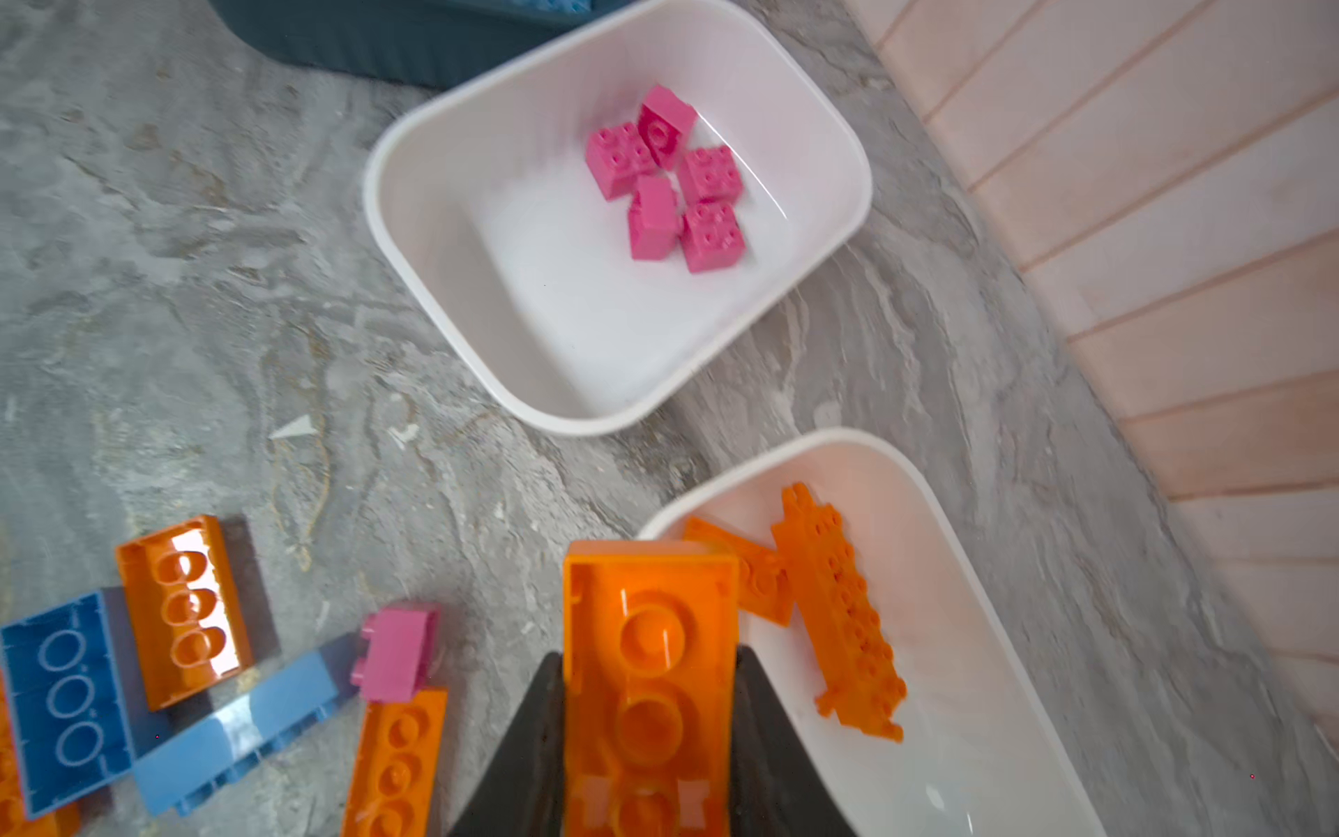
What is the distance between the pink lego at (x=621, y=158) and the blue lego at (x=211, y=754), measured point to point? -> 12.4 in
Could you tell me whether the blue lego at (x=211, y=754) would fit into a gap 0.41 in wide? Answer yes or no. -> No
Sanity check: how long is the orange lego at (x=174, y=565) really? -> 2.5 in
